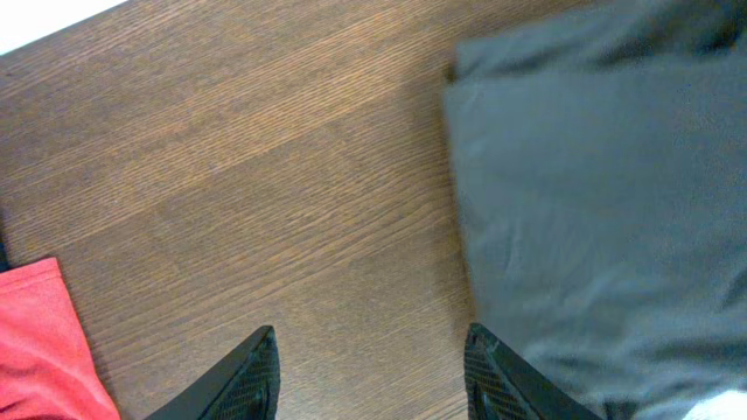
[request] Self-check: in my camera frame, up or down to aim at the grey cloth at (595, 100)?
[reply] up
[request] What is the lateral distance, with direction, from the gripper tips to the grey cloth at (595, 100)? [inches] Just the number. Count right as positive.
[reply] 6.7
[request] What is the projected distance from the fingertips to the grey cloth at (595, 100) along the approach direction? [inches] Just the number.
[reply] 8.9
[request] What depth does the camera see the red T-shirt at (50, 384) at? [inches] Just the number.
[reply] 10.5
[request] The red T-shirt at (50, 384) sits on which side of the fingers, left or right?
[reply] left
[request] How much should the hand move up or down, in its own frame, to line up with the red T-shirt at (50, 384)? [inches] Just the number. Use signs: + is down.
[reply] 6.2
